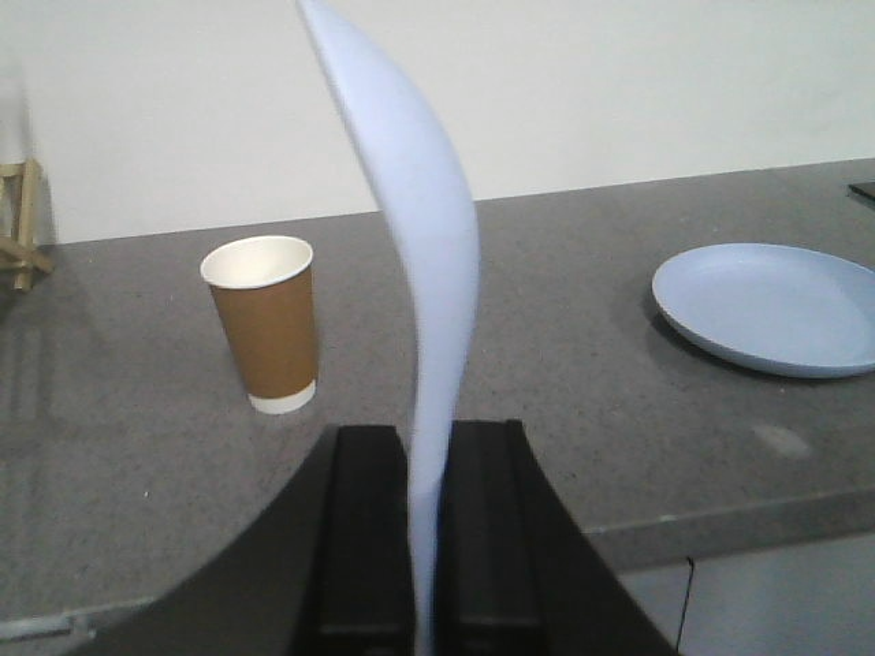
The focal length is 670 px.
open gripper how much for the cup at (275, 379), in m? 0.07 metres
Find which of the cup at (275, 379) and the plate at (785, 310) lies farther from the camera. the plate
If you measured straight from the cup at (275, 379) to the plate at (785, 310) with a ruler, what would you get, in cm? 49 centimetres
